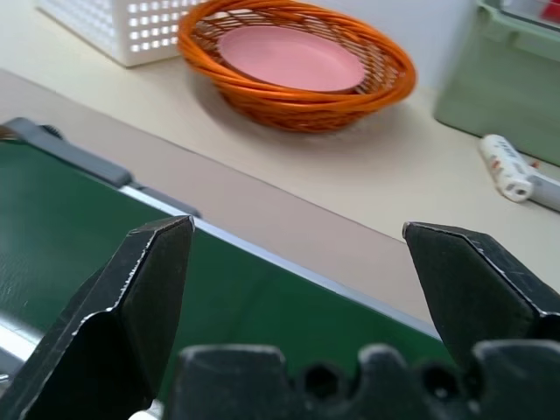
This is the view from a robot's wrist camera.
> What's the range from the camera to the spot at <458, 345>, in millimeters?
It's about 77 millimeters away.
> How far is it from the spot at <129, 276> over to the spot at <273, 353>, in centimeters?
Somewhere around 2.9 centimeters.
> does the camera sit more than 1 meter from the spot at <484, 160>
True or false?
false
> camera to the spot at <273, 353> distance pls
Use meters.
Somewhere near 0.052 meters.
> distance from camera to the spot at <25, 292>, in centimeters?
That's 13.0 centimeters.
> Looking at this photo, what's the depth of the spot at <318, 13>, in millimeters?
It's roughly 453 millimeters from the lens.
